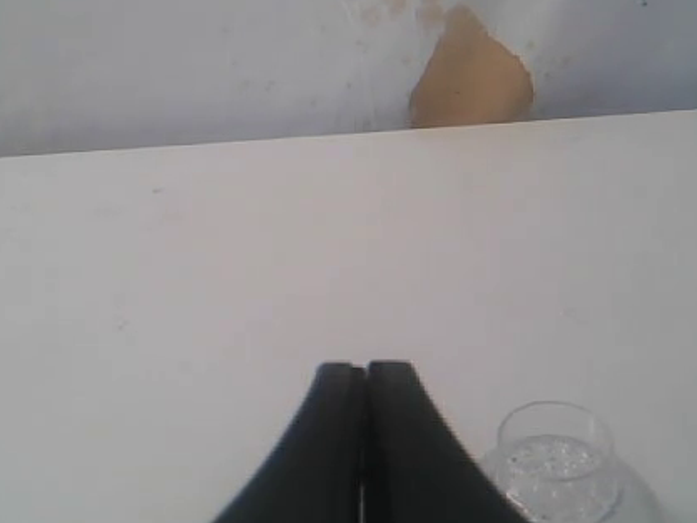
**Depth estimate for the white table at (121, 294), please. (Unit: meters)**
0.519 metres

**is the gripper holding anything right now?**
no, nothing visible

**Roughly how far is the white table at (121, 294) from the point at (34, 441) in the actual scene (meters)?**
0.124 metres

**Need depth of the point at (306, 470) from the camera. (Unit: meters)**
0.087 metres

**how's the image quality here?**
a bit soft and hazy, with flat lighting

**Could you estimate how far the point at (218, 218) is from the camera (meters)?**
0.594 metres

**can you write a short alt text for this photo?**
a dark gripper over a pale, mostly empty surface with a clear glass container near the bottom right.

